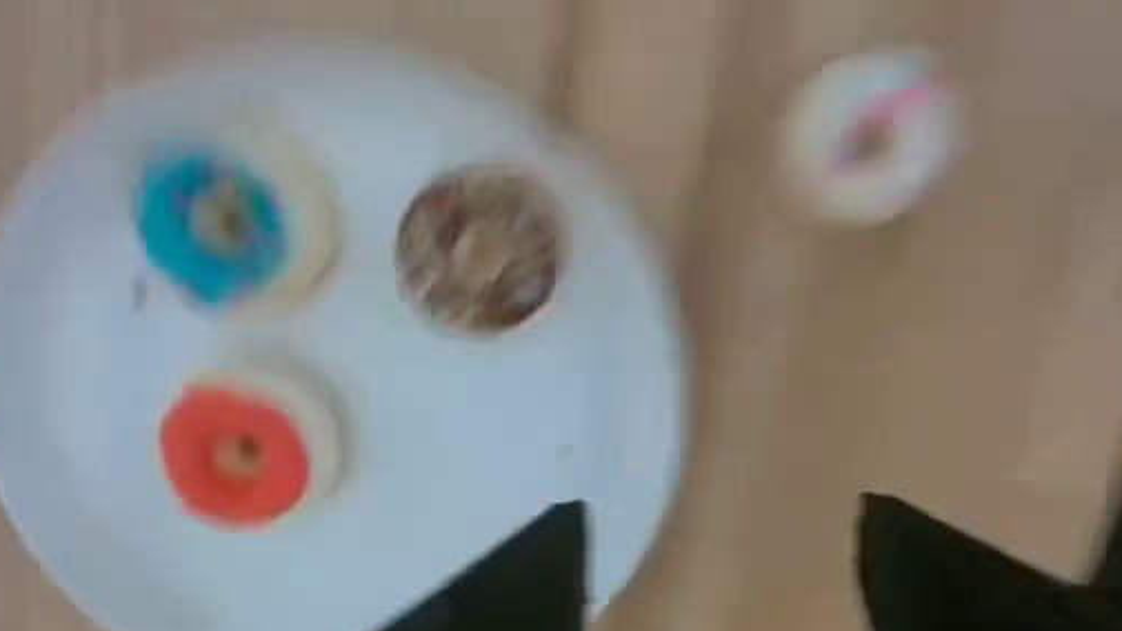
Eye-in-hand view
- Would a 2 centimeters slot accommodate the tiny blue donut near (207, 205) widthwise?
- nope
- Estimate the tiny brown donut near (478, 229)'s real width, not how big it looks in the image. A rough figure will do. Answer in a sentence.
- I'd say 5 centimeters.
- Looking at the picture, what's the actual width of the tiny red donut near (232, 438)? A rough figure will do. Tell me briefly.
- Just about 4 centimeters.
